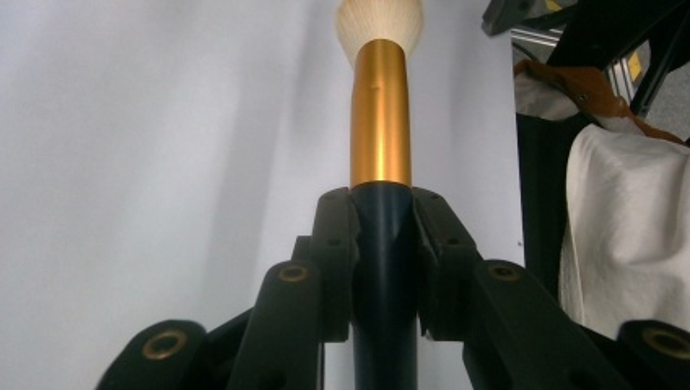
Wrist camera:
### Need to know the nearer one: pixel (155, 215) or pixel (280, 75). Reply in plain English.
That would be pixel (155, 215).

### What's the camera's distance to pixel (532, 187)? Reply in plain English.
Looks like 0.295 metres.

### Depth estimate for pixel (462, 319), please. Reply in plain English.
0.071 metres, roughly.

### More than 0.09 metres between the camera and pixel (296, 72)? True or false?
True

### What's the distance from my viewpoint to pixel (49, 364)? Reply in plain English.
0.135 metres or so.

